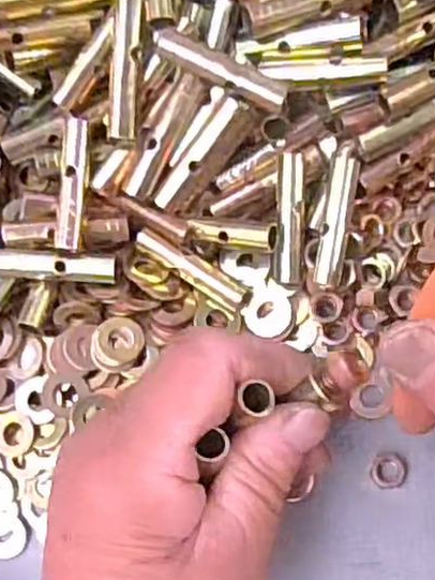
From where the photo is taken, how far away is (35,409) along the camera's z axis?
10.09 inches

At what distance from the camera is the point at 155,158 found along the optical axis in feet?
0.837

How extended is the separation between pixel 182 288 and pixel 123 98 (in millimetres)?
65

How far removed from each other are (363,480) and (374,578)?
0.112ft

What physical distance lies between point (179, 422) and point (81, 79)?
0.440ft

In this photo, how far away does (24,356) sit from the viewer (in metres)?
0.264

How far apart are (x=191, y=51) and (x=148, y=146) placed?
32mm

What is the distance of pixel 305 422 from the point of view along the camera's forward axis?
0.198 meters

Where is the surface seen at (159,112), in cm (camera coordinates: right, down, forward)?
(-1.9, -5.7, 25.6)

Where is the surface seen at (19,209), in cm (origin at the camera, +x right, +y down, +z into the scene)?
(-7.2, -2.8, 28.0)

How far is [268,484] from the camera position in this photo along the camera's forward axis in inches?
7.59

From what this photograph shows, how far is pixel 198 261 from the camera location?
261 mm

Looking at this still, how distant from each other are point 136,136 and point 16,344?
8.5cm

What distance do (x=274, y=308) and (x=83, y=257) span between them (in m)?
0.069

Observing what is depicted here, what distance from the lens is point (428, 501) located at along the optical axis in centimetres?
23.7

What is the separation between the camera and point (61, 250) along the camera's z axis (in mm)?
256

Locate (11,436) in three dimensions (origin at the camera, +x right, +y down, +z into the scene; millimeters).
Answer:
(-74, 53, 257)

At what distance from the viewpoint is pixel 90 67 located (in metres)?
0.258
